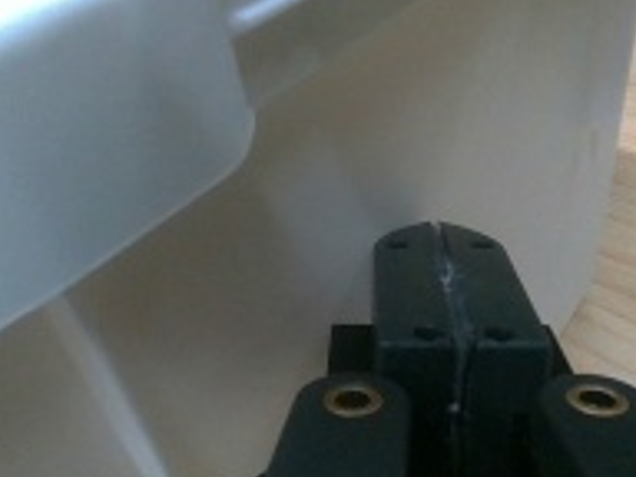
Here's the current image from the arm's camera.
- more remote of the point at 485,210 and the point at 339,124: The point at 485,210
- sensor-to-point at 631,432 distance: 2.5 inches
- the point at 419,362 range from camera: 3.0 inches
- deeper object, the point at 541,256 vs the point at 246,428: The point at 541,256
